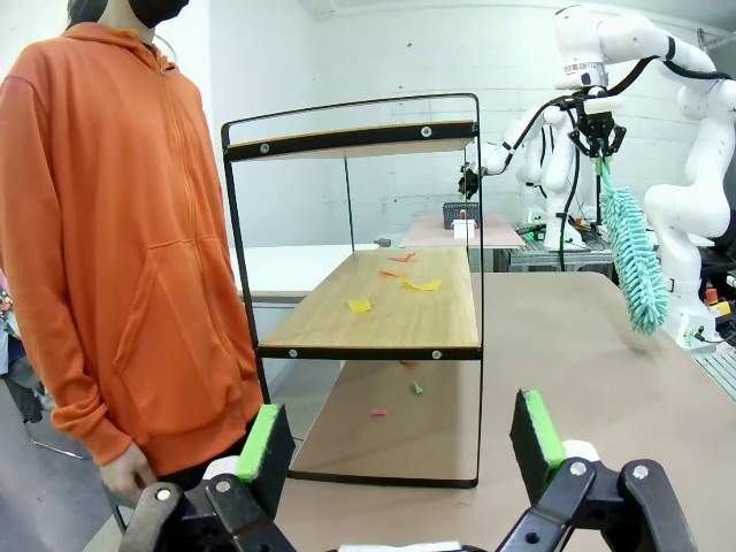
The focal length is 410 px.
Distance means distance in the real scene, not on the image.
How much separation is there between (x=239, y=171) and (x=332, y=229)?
1670 mm

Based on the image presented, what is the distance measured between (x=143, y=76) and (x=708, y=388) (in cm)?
93.8

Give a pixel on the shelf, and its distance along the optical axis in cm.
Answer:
[391,328], 38.6 cm

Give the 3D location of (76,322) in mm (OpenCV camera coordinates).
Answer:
(-374, 32, 423)

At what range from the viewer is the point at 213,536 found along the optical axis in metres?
0.09

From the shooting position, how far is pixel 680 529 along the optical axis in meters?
0.07

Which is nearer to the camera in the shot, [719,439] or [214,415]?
[719,439]

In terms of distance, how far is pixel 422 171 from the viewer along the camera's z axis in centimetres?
345.7

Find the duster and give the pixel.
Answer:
(635, 259)

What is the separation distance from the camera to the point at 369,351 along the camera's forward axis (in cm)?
35.1

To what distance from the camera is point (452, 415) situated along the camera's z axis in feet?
1.67

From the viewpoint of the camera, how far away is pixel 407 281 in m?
0.53

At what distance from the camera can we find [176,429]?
0.52 metres

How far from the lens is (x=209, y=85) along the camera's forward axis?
1.69 metres

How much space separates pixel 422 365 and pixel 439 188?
3070mm

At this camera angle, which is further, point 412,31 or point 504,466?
point 412,31

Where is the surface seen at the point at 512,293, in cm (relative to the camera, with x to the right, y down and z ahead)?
(31.5, -0.8, 93.1)

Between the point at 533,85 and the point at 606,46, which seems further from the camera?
the point at 533,85

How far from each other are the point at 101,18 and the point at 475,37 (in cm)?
336.4
